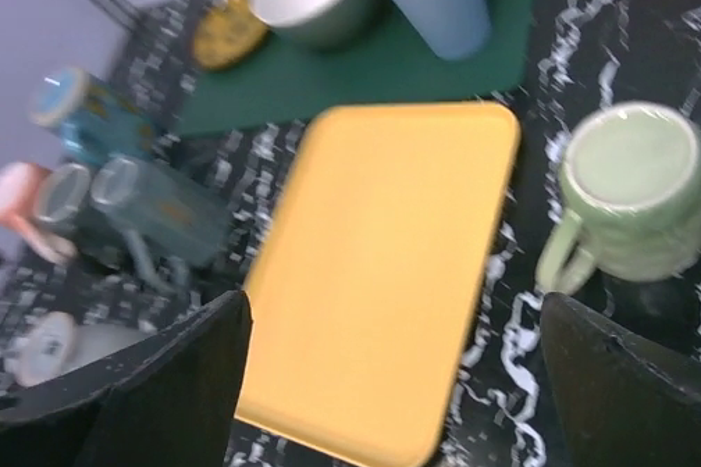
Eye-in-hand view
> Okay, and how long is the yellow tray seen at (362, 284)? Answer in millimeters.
310mm
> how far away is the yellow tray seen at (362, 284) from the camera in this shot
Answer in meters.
0.458m
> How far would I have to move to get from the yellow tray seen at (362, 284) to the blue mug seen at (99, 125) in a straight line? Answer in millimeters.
405mm
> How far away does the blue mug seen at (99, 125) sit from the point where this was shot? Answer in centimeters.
63.6cm
